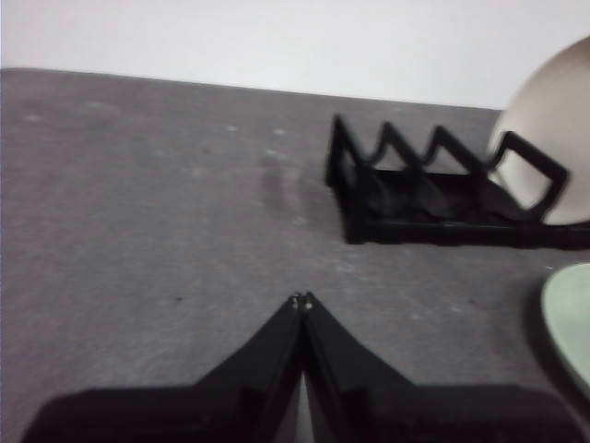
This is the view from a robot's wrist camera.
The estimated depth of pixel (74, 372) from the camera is 23.4 centimeters.
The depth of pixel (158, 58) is 67.9 centimeters.
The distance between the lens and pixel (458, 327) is 30.0 centimeters.
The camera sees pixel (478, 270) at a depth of 35.8 centimeters.
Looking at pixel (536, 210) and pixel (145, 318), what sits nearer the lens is pixel (145, 318).
